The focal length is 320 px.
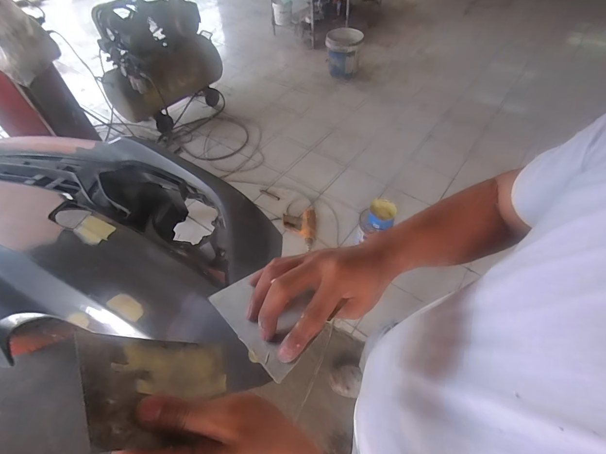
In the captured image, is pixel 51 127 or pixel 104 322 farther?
pixel 51 127

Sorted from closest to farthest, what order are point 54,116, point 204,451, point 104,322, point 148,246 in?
point 204,451, point 104,322, point 148,246, point 54,116

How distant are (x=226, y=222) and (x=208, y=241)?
0.214 ft

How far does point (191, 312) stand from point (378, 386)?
49.4cm

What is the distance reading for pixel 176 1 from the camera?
2.267m

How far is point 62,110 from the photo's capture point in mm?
1785

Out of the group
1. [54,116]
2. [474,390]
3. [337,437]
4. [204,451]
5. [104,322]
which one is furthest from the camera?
[54,116]

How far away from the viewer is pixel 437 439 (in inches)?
10.18

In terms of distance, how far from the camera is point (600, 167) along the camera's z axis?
23.4 cm

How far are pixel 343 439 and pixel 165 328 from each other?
3.037 feet

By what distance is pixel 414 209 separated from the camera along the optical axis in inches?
84.54

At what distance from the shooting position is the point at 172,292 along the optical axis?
69.4 centimetres

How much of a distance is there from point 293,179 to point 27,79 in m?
1.379

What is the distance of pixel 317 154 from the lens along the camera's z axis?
2309 millimetres

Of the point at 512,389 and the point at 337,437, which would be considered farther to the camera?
the point at 337,437

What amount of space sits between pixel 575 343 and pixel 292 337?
189 mm

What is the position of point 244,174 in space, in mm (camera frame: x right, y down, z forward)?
(-409, -368, 2251)

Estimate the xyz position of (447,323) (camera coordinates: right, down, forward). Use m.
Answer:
(0.143, 0.095, 0.318)

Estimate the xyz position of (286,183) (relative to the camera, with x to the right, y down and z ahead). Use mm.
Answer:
(-111, -287, 2130)

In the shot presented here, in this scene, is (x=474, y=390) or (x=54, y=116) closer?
(x=474, y=390)

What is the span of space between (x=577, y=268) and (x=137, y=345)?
32.7cm

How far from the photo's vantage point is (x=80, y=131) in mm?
1937

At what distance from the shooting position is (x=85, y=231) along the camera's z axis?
69.0cm
